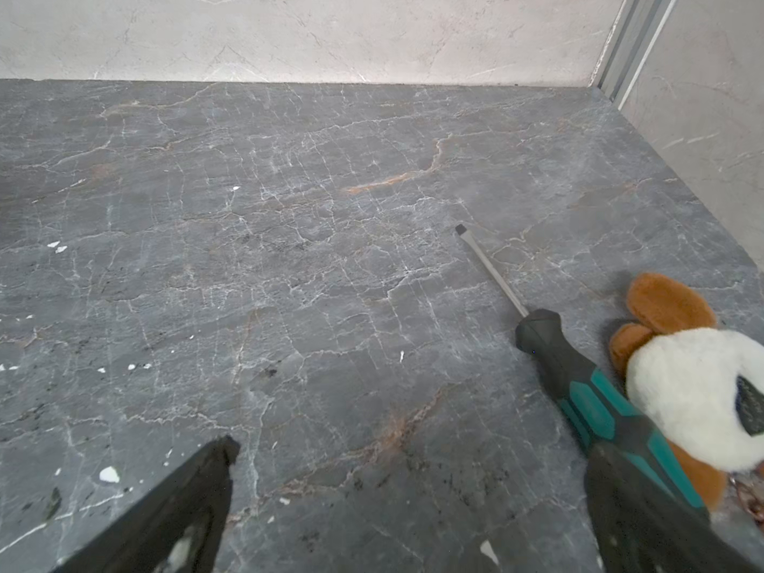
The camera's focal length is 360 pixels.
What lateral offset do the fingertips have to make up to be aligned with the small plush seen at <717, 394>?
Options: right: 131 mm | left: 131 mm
right: 131 mm
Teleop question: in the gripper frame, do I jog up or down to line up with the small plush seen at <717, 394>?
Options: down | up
down
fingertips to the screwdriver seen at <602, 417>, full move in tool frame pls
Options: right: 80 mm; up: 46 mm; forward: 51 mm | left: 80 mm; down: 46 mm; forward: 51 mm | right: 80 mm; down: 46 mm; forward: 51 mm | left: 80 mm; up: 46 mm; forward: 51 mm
right: 80 mm; down: 46 mm; forward: 51 mm
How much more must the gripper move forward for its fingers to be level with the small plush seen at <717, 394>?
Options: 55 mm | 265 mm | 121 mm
55 mm
